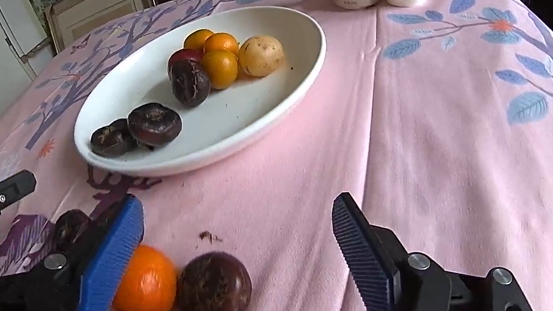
To make 'the dark chestnut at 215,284 is ___ the camera than the yellow-orange round fruit at 221,66' true, which would you put in the blank, farther from or closer to? Closer to.
If you slide a sheet of paper down over the printed photo from its top edge, which of the dark chestnut or the yellow-orange round fruit at 221,66 gets hidden first? The yellow-orange round fruit.
Relative to the dark chestnut, does the yellow-orange round fruit at 221,66 belong to the foreground or the background of the shot? The background.
